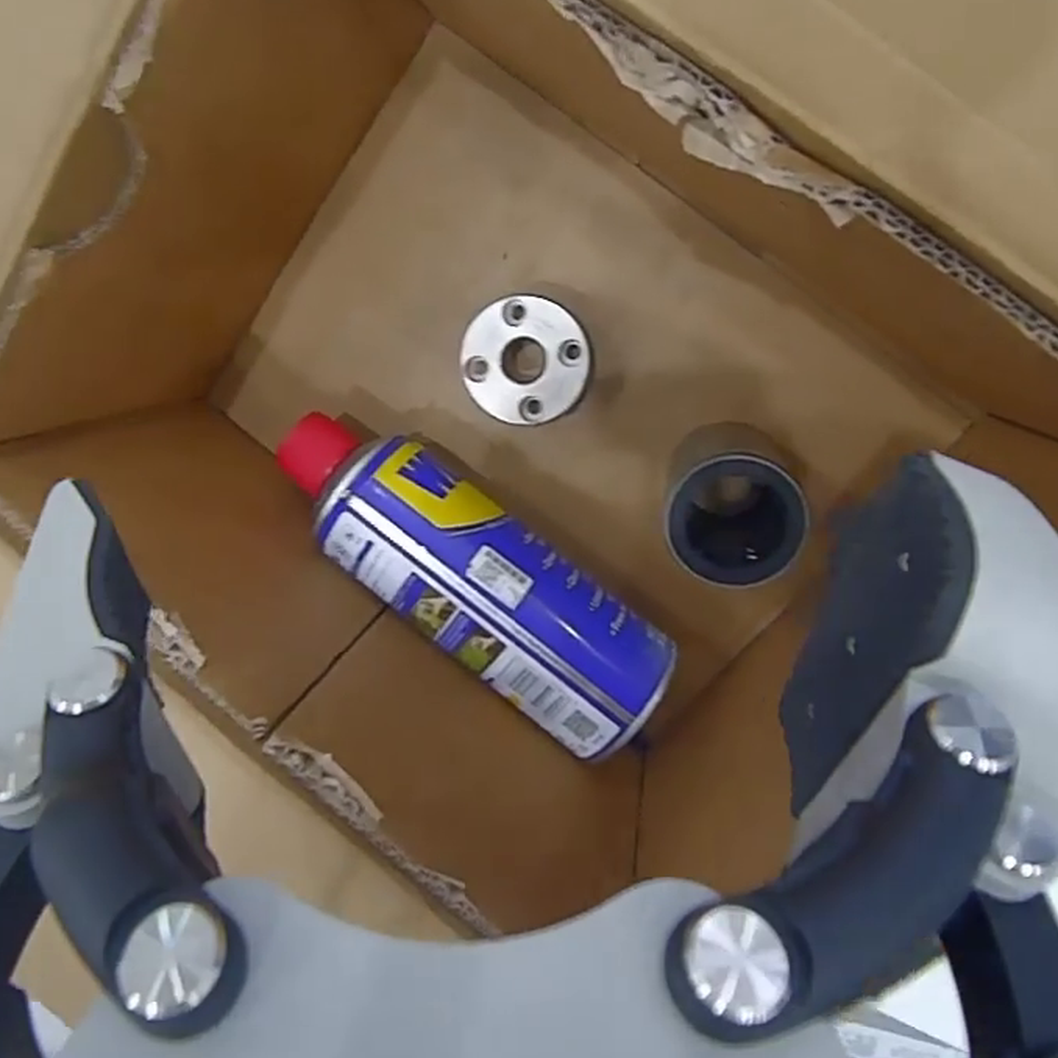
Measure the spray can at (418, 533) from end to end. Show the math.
True size ≈ 21.7 cm
Edges: (292, 432), (648, 718)
Apparent size = √((648 − 292)² + (718 − 432)²) = 457 px
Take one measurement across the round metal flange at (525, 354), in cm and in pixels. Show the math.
True size ≈ 6.0 cm
Edges: (525, 294), (525, 425)
Apparent size = 425 − 294 = 131 px
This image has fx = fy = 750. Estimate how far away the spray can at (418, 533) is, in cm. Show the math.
Depth = focal length × true size / apparent size = 750 × 21.7 / 457 = 35.6 cm
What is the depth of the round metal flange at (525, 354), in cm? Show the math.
Depth = focal length × true size / apparent size = 750 × 6.0 / 131 = 34.4 cm
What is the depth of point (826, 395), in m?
0.337
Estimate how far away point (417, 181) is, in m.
0.362
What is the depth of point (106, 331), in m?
0.303
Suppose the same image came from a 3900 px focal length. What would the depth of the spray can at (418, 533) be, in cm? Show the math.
Depth = focal length × true size / apparent size = 3900 × 21.7 / 457 = 185.2 cm
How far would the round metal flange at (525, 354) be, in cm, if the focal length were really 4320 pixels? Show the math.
Depth = focal length × true size / apparent size = 4320 × 6.0 / 131 = 197.9 cm
